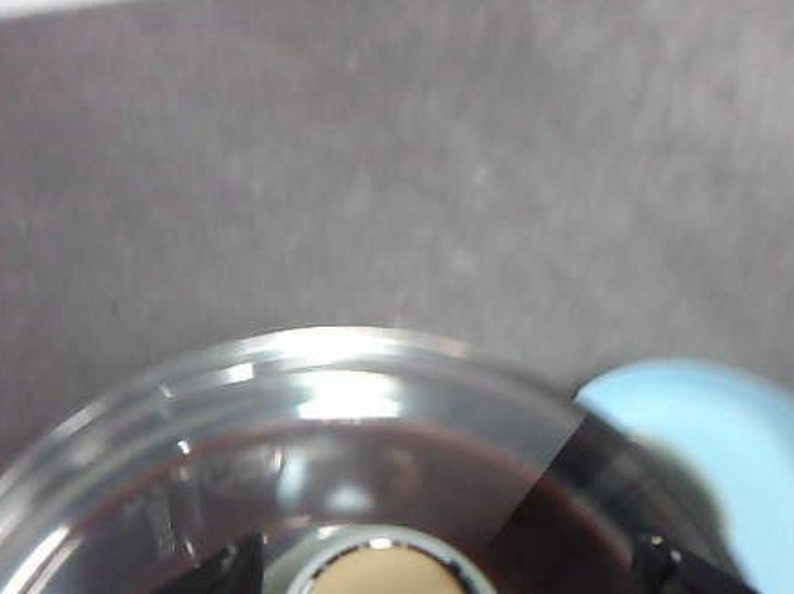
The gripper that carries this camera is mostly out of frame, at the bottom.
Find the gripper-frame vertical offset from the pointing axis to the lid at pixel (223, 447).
42 millimeters down.
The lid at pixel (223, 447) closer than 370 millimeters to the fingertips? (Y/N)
Y.
